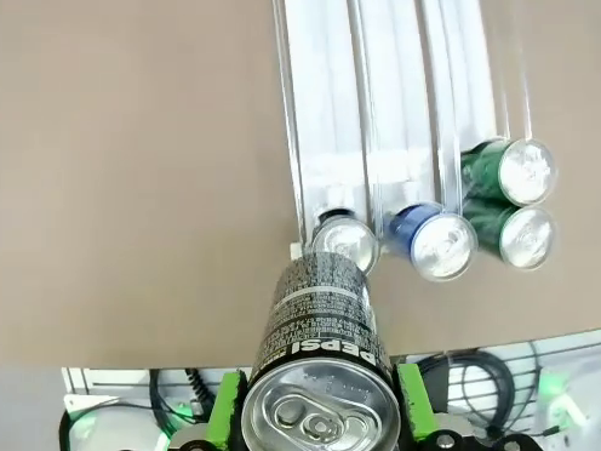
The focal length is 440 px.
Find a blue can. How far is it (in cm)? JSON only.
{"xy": [436, 239], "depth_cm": 31.9}
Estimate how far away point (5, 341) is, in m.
0.52
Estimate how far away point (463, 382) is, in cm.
65.8
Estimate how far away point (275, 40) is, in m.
0.41
